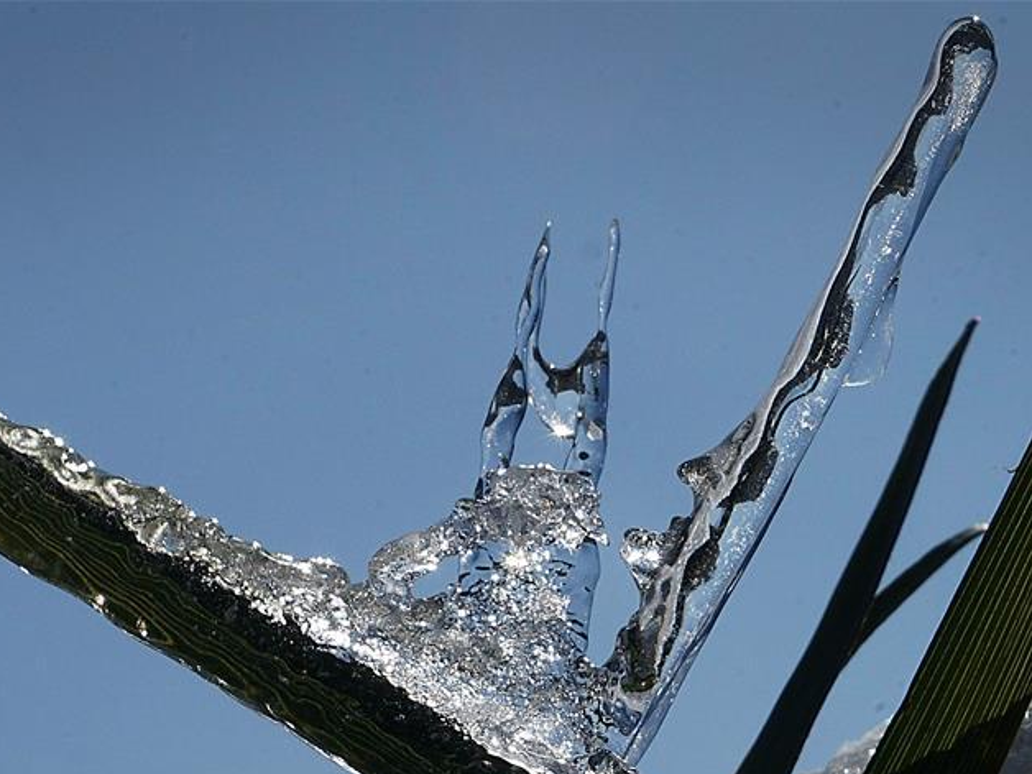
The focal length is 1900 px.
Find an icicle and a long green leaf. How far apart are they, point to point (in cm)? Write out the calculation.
Icicle: at (792, 400), depth ≈ 20.1 cm
Long green leaf: at (193, 603), depth ≈ 17.1 cm
Gap across the image ≈ 6.4 cm
Depth gap = 20.1 - 17.1 = 3.0 cm
Straight-line distance = √(gap across the image² + depth gap²) = √(6.4² + 3.0²) = 7.1 cm
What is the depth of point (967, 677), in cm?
19.6
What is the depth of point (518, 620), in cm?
20.6
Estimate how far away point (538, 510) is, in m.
0.22
